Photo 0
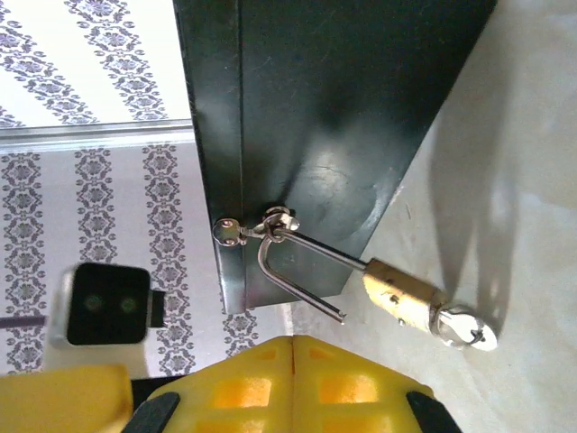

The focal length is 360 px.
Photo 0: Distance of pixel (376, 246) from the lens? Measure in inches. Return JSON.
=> {"result_in": 7.6}
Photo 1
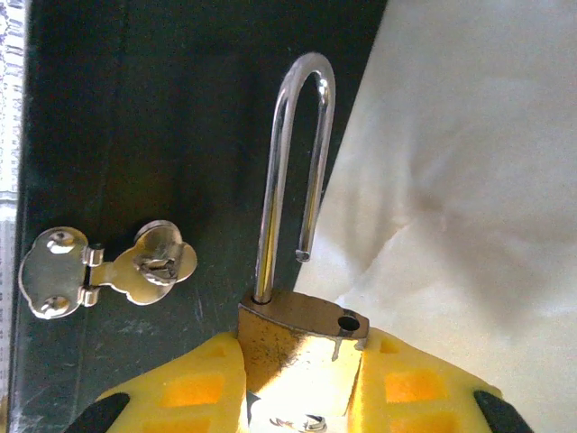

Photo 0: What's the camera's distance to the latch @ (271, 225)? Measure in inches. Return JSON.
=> {"result_in": 6.2}
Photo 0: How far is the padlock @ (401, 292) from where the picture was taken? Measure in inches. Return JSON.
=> {"result_in": 4.7}
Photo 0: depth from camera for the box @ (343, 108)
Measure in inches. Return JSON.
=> {"result_in": 4.6}
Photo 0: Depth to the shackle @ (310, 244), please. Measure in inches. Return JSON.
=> {"result_in": 6.0}
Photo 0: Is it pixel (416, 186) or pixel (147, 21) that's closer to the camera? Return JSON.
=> {"result": "pixel (416, 186)"}
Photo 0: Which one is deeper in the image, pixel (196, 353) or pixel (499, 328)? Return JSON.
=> {"result": "pixel (196, 353)"}
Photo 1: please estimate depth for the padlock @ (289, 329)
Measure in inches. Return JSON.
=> {"result_in": 3.1}
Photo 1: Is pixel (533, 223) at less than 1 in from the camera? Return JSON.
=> {"result": false}
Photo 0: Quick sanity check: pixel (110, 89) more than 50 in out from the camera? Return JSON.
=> {"result": false}
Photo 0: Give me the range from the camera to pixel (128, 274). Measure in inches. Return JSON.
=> {"result_in": 7.4}
